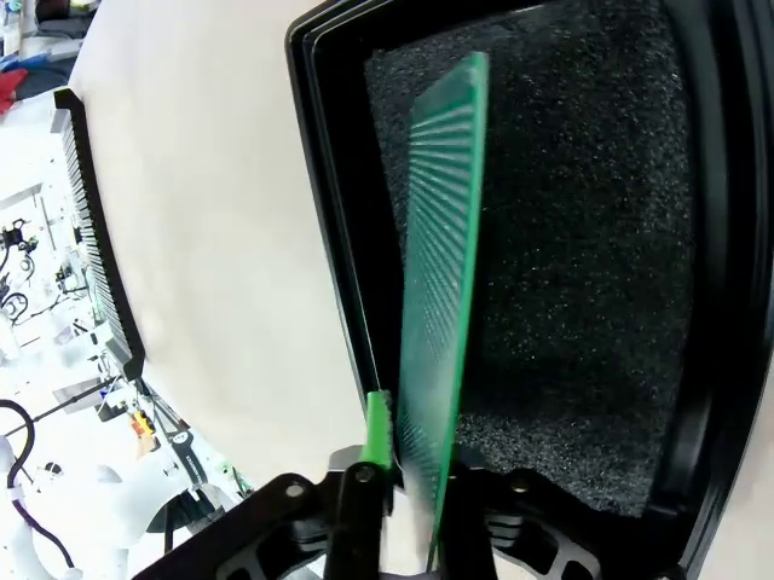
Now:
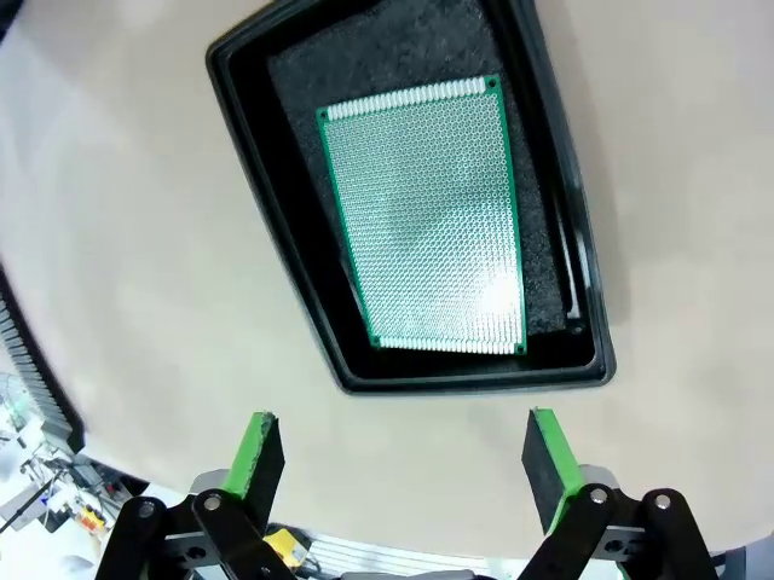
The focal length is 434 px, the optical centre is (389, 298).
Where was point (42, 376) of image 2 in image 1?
[116, 299]
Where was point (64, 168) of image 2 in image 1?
[159, 116]
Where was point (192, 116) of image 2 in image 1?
[281, 103]
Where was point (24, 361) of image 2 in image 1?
[103, 279]
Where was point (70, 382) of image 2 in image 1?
[140, 314]
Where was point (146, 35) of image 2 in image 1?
out of view
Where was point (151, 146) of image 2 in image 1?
[237, 124]
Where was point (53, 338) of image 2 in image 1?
[132, 270]
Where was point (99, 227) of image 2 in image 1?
[182, 188]
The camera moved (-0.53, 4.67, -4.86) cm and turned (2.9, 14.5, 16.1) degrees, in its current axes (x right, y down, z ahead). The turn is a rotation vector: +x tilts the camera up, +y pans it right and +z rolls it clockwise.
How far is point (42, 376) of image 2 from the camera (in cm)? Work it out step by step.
Same point in image 1: (116, 299)
Lens distortion: too large to triangulate
Depth ≈ 51.2 cm
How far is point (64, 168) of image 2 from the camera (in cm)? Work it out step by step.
Same point in image 1: (159, 116)
Lens distortion: too large to triangulate
Depth ≈ 29.5 cm
